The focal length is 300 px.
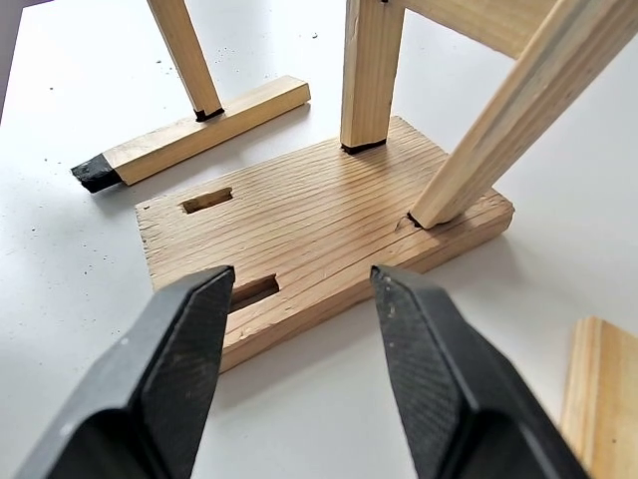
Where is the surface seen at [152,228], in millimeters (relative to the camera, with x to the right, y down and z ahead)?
(-107, -19, 201)

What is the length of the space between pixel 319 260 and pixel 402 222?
0.196 ft

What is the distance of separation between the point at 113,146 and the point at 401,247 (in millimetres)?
287

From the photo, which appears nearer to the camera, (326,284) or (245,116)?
(326,284)

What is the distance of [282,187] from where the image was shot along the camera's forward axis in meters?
0.218

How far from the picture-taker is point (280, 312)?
16.0cm

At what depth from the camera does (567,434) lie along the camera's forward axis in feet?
0.438

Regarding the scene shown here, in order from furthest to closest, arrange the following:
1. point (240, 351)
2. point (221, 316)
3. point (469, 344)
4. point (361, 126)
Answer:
point (361, 126) → point (240, 351) → point (221, 316) → point (469, 344)

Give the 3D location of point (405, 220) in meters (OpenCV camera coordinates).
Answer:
(0.058, -0.023, 0.192)

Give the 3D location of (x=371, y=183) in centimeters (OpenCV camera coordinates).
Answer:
(4.1, -5.2, 21.5)

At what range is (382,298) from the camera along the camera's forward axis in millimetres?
94

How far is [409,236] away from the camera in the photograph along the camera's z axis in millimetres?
185

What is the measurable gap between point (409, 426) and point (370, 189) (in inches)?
6.47

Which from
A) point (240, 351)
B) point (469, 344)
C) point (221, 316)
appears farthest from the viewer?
point (240, 351)

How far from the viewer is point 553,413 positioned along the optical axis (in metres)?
0.145

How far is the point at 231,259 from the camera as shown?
18.2cm

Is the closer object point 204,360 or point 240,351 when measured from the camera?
point 204,360

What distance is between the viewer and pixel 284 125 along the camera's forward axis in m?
0.300

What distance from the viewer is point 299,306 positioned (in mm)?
161

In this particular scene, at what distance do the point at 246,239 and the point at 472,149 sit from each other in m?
0.133

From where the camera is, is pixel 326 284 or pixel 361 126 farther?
pixel 361 126

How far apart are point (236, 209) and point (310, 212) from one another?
51 mm

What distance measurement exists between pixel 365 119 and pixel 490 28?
98 mm
